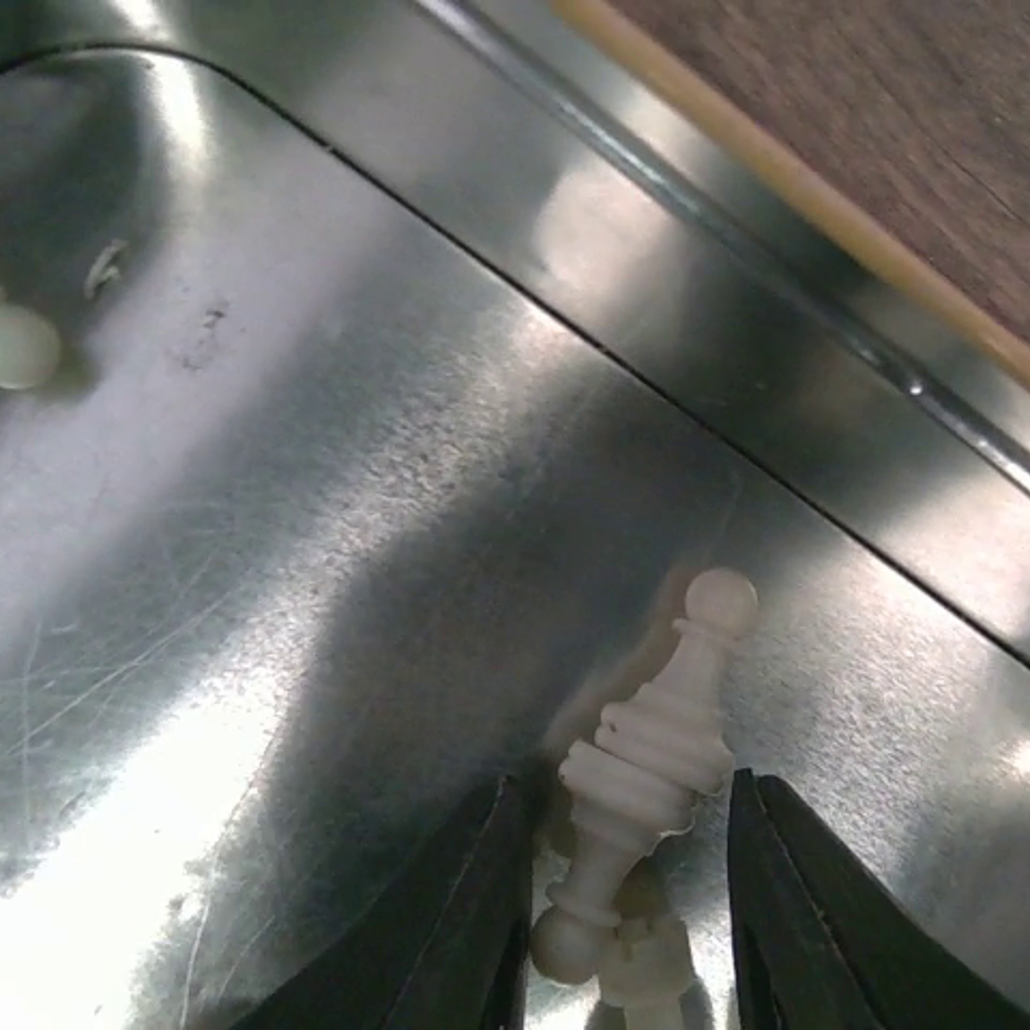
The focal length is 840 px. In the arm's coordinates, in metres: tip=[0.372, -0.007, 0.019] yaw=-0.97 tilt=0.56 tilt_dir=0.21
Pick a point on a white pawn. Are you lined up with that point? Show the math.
White pawn: pixel (657, 752)
Spot straight below the gripper: (631, 828)
Gap right in the image ≈ 0.002 m
Gap up in the image ≈ 0.010 m
Image right, in the arm's axes = (cos(yaw), sin(yaw)) = (cos(-0.97), sin(-0.97)) = (0.565, -0.825)
Image up, in the arm's axes = (-sin(yaw), cos(yaw)) = (0.825, 0.565)
Move = gap right · image right + gap up · image up = 0.002 · (0.565, -0.825) + 0.010 · (0.825, 0.565) = (0.009, 0.004) m
Goal = tip + move = (0.372, -0.007) + (0.009, 0.004) = (0.381, -0.003) m
Distance to move = √(0.009² + 0.004²) = 0.010 m
Lined up (within 0.02 m)? 0.010 < 0.02, so yes
